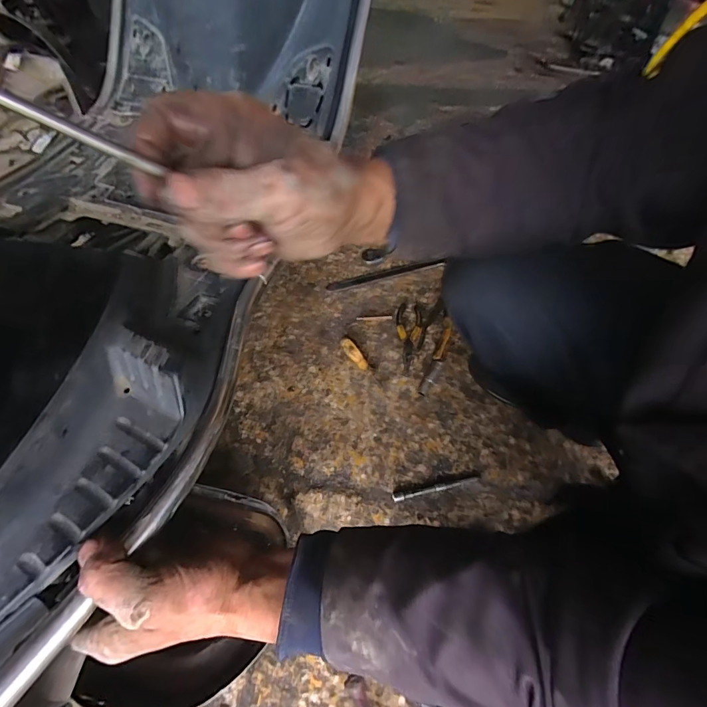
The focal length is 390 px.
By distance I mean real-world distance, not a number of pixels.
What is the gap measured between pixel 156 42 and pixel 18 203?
35.6 centimetres

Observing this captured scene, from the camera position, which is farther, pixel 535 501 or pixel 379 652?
pixel 535 501

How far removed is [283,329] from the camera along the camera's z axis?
2.697 feet

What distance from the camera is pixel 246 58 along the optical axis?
1.853 feet

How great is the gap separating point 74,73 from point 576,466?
1.52 meters

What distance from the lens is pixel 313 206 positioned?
0.19 m

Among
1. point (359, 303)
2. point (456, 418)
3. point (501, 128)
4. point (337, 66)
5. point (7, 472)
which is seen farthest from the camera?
point (359, 303)

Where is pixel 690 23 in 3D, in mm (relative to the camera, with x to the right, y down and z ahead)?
(946, -925, 1088)

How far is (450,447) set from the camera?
2.294ft

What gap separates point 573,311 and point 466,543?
0.23 meters

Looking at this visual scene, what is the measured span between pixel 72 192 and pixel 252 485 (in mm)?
516

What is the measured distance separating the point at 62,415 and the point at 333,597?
21.9cm

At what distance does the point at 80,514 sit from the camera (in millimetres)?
245

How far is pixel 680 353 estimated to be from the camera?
0.702 ft

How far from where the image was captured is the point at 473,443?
2.309ft

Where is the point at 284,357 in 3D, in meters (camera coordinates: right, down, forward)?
(-0.142, 0.009, 0.791)

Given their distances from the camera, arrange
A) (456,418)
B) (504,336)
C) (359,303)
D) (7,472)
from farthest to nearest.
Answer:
(359,303) → (456,418) → (504,336) → (7,472)

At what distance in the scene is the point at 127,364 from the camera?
311 millimetres

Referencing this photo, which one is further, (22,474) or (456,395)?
(456,395)

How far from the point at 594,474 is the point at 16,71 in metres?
1.67

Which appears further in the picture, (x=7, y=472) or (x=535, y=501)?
(x=535, y=501)

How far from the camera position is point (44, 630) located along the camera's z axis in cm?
21.6

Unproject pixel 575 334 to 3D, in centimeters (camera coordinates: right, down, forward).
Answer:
(21.7, -1.9, 38.0)
